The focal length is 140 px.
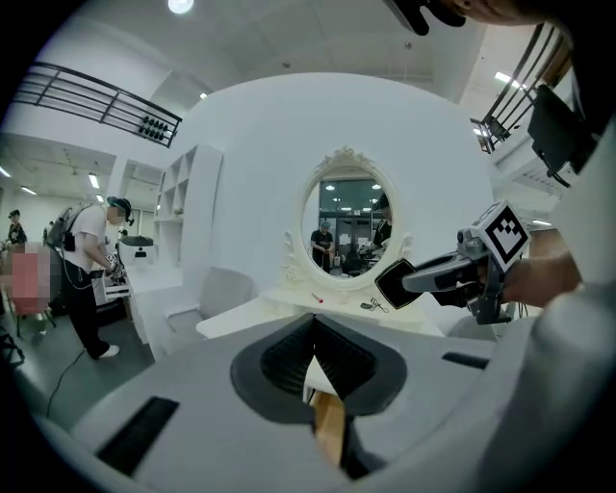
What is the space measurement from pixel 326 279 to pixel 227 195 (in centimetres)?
96.9

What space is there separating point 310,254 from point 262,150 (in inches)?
32.23

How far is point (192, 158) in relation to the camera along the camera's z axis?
3.036 ft

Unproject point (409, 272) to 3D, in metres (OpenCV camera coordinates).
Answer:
(0.153, 0.045, 0.196)

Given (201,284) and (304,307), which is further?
(201,284)

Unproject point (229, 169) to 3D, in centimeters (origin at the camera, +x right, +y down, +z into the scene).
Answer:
(-66.3, -61.1, 103.2)

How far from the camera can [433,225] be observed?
55.2 centimetres

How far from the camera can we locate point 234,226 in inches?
38.39

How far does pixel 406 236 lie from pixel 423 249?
0.120 metres

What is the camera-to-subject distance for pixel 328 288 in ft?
2.231

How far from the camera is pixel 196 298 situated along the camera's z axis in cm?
92.9

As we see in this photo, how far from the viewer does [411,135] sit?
57.5cm

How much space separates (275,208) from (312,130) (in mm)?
550

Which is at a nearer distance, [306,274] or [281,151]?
[306,274]

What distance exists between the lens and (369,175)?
64.9cm

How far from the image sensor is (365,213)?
67.4 centimetres

